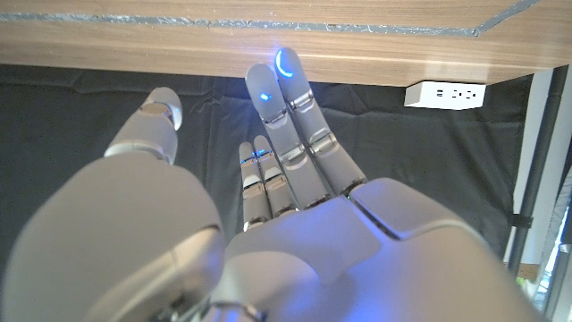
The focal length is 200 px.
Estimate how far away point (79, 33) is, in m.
0.340
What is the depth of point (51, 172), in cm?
59.2
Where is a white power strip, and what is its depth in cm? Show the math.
Pixel: (443, 95)
Edge pixels: (444, 108), (445, 82)
Apparent size = √((445 − 444)² + (108 − 82)²) = 26 px
Actual size ≈ 5.7 cm
Depth = focal length × actual size / apparent size = 200 × 5.7 / 26 = 43.8 cm
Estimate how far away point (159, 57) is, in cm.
42.8
